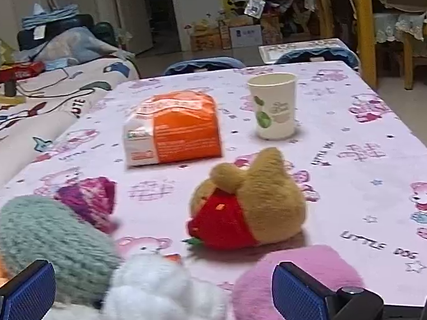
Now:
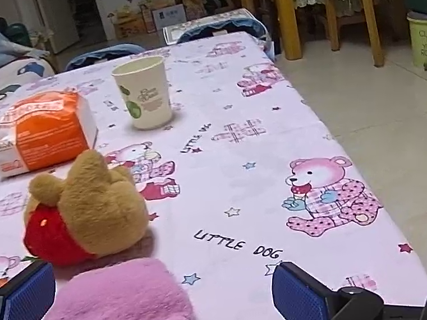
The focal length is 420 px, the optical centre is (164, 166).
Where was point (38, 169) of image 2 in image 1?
[169, 162]
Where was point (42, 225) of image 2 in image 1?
[219, 209]
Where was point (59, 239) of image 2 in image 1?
[234, 223]
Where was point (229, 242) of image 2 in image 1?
[372, 243]
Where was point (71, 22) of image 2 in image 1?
[147, 28]
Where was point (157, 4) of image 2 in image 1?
[236, 21]
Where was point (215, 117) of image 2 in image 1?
[335, 137]
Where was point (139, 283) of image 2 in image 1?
[329, 263]
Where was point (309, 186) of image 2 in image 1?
out of view
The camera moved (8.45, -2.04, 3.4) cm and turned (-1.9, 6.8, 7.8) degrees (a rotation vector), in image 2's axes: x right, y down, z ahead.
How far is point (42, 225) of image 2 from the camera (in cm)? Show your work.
In image 1: (219, 209)
Lens distortion: small
Without the rotation = (219, 209) rotated by (1.9, -6.8, -7.8) degrees = (173, 190)
Shift in x = 173 - 42 = 131 px
Pixels from centre = 173 - 164 = 9 px
Depth = (focal length * move right - pixels from centre * move ahead) / shift = (420 * 8.45 - 9 * 3.4) / 131 = (3549 - 30.6) / 131 = 3518.4 / 131 = 26.9 cm
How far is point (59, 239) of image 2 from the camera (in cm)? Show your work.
In image 1: (234, 223)
Lens distortion: small
Without the rotation = (234, 223) rotated by (1.9, -6.8, -7.8) degrees = (190, 202)
Shift in x = 190 - 59 = 131 px
Pixels from centre = 190 - 164 = 26 px
Depth = (focal length * move right - pixels from centre * move ahead) / shift = (420 * 8.45 - 26 * 3.4) / 131 = (3549 - 88.4) / 131 = 3460.6 / 131 = 26.4 cm
